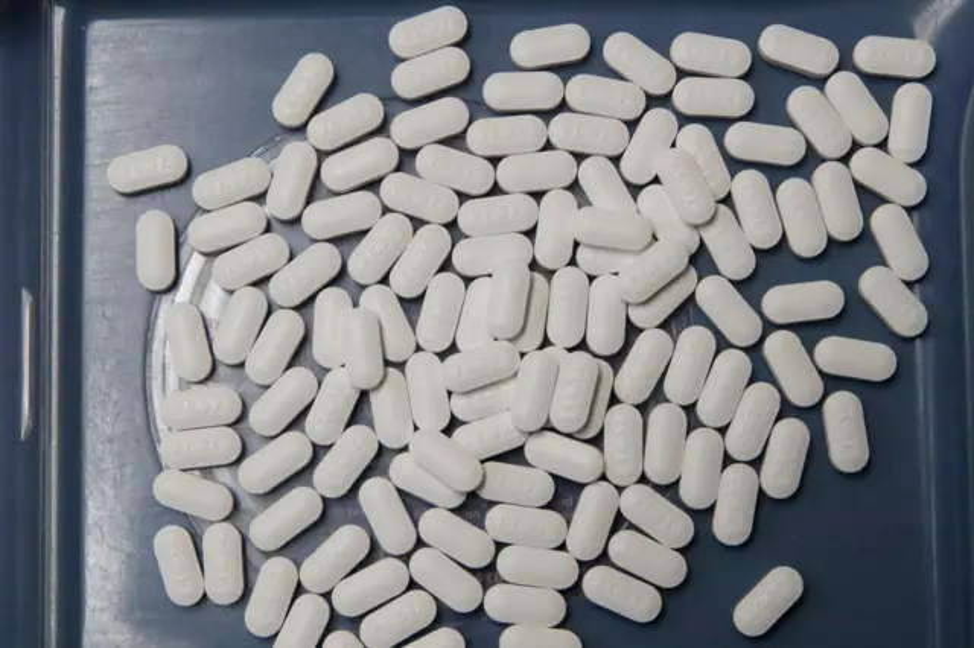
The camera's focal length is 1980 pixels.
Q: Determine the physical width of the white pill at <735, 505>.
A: 0.007 m
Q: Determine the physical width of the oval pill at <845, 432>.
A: 0.007 m
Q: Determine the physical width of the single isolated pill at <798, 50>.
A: 0.007 m
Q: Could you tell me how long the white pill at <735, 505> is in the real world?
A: 0.015 m
